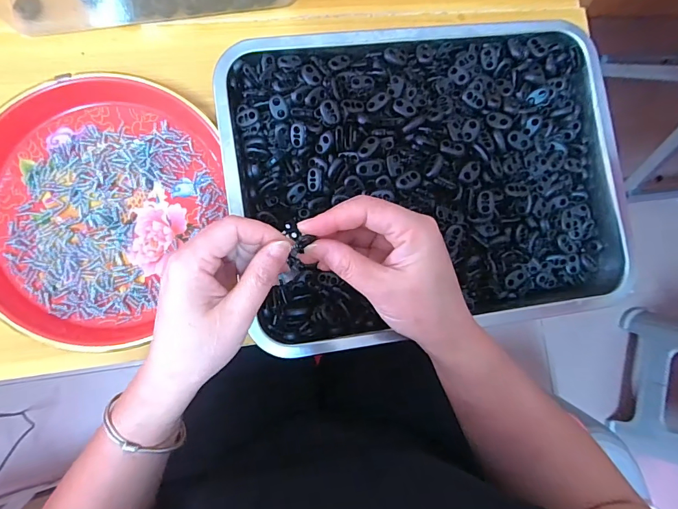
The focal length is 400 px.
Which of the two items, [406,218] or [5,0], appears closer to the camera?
[406,218]

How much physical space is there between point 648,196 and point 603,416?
0.758 metres

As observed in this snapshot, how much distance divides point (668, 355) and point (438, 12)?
1.045m

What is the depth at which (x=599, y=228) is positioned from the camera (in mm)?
417

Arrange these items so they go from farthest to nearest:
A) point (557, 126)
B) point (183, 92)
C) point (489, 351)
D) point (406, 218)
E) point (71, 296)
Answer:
point (557, 126)
point (183, 92)
point (71, 296)
point (489, 351)
point (406, 218)

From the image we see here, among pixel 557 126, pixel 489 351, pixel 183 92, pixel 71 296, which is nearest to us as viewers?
pixel 489 351

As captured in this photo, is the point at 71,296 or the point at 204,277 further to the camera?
the point at 71,296

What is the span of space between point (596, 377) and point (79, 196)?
1.294m

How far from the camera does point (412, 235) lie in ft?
0.795

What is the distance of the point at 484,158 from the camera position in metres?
0.342

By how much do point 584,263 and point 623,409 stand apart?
965 mm

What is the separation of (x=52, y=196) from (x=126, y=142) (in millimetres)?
78

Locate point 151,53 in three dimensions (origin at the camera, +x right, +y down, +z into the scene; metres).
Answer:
(-0.177, -0.189, 0.356)

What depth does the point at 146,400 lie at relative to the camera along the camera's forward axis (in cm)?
22.7

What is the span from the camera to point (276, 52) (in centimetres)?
33.8

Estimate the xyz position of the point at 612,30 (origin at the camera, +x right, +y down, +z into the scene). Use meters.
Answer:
(0.794, -0.659, 1.238)

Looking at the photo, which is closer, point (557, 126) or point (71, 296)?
point (71, 296)

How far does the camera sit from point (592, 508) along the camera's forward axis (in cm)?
29.8

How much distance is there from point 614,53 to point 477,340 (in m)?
1.401

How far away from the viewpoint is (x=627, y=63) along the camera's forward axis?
4.129 ft

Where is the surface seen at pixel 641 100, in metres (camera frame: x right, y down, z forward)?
(0.901, -0.465, 1.283)

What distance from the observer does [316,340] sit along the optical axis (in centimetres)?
33.3

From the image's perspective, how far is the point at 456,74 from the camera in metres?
0.368
